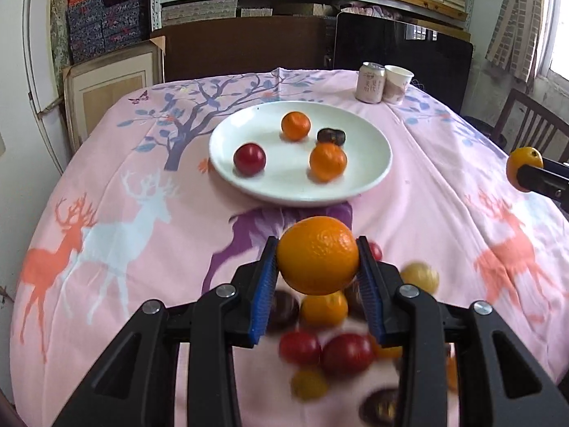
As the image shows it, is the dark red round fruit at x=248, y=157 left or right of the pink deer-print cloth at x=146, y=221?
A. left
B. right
B.
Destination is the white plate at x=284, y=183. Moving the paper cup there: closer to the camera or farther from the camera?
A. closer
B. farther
A.
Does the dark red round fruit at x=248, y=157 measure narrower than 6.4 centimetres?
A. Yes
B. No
A.
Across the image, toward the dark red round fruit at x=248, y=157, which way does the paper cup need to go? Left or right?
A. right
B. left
B.
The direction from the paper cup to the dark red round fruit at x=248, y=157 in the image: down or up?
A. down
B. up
A.
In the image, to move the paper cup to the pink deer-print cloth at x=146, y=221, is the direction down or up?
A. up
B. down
B.
